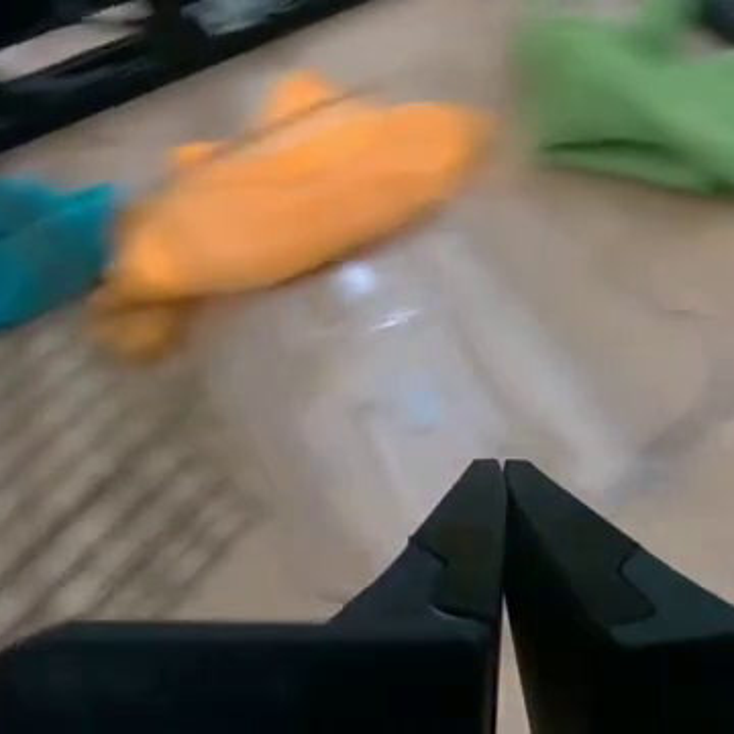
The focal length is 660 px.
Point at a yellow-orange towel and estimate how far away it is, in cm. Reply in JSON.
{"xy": [270, 206], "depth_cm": 43.0}
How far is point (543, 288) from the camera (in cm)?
39.4
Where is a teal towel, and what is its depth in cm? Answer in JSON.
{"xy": [3, 257], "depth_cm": 44.1}
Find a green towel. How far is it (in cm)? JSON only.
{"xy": [706, 123], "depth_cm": 39.0}
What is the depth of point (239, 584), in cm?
32.3
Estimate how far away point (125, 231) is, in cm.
45.7
